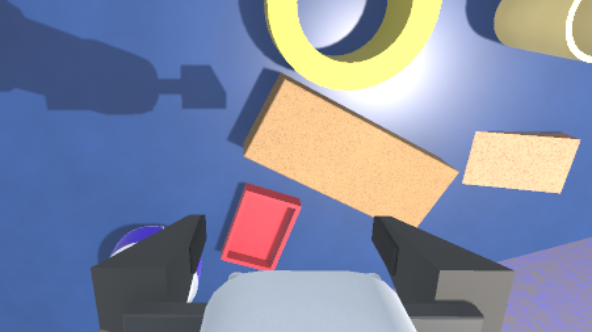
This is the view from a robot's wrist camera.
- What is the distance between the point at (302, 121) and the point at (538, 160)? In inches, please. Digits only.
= 8.7
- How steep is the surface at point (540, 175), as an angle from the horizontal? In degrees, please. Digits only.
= 12
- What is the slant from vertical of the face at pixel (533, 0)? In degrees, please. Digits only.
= 3
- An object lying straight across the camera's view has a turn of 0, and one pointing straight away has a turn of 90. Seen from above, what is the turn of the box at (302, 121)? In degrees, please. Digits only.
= 30
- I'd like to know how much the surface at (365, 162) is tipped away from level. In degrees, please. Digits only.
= 0
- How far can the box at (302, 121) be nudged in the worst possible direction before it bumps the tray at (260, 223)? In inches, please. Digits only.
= 1.0
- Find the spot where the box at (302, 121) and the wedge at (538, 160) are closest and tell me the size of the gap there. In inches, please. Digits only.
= 1.1
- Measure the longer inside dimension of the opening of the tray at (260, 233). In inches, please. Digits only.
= 2.7
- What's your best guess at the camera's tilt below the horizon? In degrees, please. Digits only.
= 67
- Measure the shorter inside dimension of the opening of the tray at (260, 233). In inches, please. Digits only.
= 1.7
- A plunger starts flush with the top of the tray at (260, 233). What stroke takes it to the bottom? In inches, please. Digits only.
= 0.5
